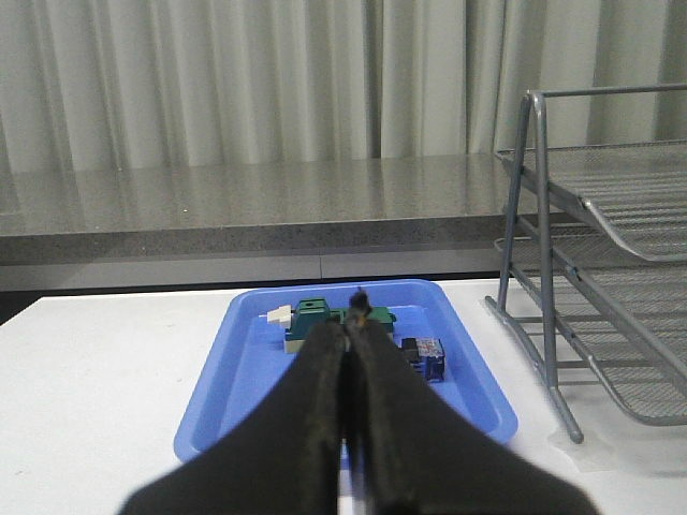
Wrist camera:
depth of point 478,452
Approximately 0.068 meters
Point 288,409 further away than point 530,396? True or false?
False
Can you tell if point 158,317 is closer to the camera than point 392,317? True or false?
False
